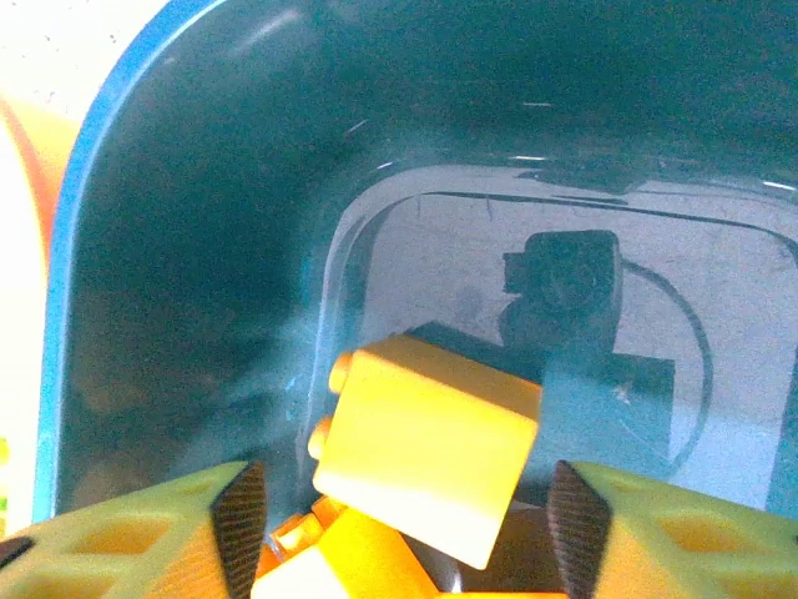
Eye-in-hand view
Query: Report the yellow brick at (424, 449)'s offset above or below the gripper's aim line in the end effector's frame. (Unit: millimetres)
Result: up 5mm
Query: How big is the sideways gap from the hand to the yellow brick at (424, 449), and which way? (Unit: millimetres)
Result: right 3mm
